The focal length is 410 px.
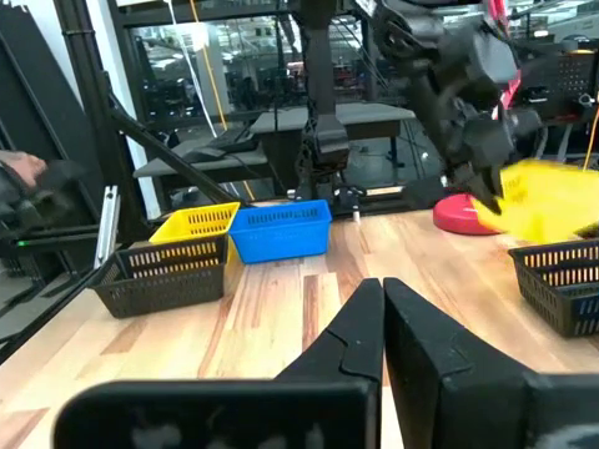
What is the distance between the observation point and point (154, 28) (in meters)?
3.207

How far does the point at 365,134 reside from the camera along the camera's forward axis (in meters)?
1.174

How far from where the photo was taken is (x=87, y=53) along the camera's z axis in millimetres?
663

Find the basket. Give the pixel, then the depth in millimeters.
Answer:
[552, 198], 487 millimeters

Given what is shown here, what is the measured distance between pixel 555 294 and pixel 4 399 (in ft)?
1.687

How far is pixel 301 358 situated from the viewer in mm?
65

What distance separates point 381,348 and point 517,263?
41.7 cm

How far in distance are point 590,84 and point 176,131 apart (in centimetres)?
294.7

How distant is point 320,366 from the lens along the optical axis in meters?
0.062

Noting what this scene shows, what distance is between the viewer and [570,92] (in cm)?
209.5

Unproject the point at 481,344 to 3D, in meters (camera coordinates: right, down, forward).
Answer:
(0.031, 0.020, 0.066)

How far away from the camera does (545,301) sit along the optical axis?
0.373 metres

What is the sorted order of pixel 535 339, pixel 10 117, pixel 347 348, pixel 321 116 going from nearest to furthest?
1. pixel 347 348
2. pixel 535 339
3. pixel 321 116
4. pixel 10 117

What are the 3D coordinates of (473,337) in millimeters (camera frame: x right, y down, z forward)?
(31, 20, 68)

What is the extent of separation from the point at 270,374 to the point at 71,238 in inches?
23.42

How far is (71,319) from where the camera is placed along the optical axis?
0.524 m

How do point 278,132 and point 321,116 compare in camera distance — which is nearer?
point 321,116

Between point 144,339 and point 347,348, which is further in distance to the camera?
point 144,339
